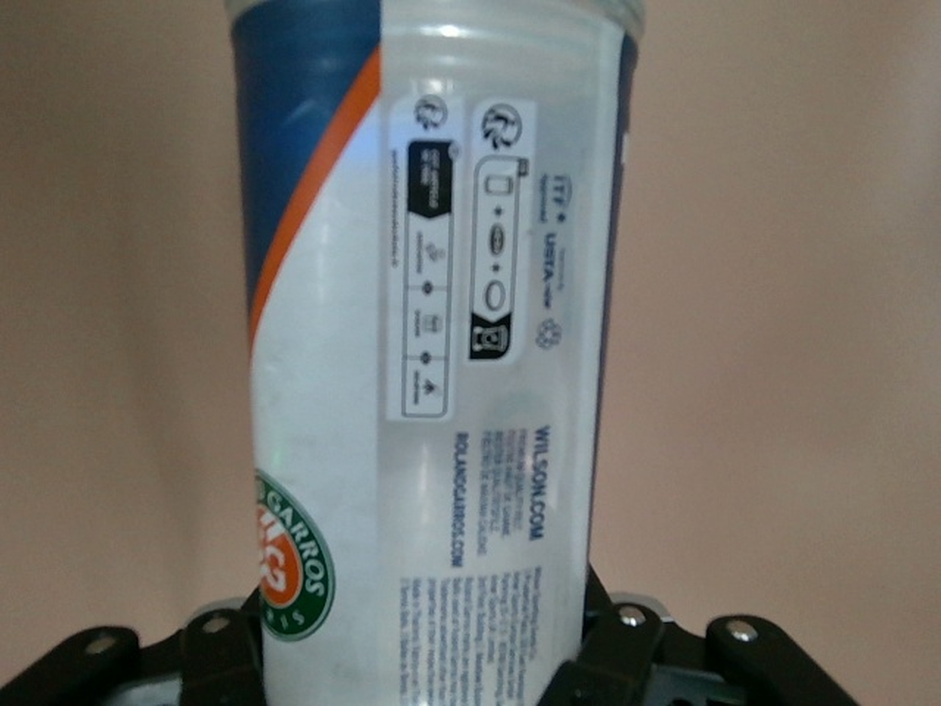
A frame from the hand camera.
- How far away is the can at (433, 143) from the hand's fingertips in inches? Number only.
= 4.8
